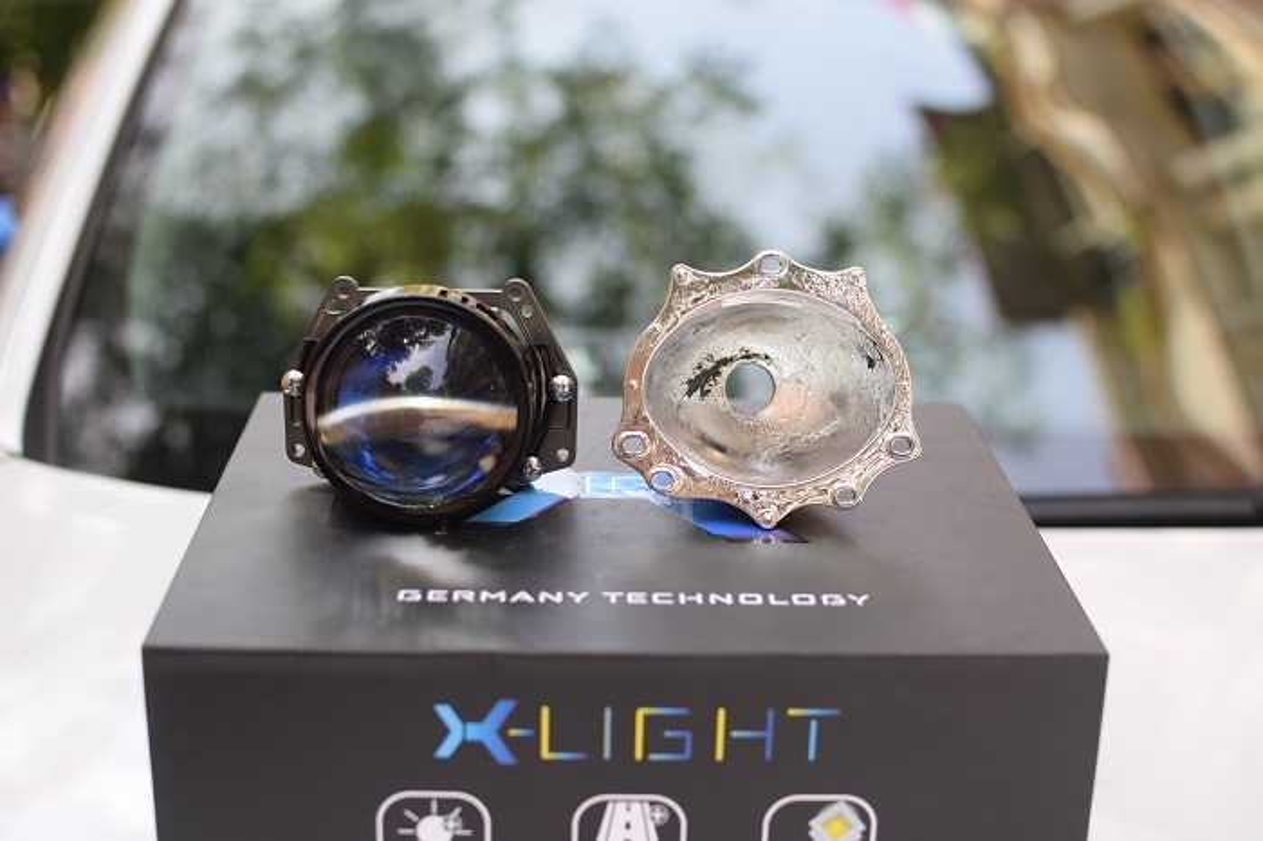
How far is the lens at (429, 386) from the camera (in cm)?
68.9
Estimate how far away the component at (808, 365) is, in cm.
66.3
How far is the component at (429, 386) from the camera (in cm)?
68.9
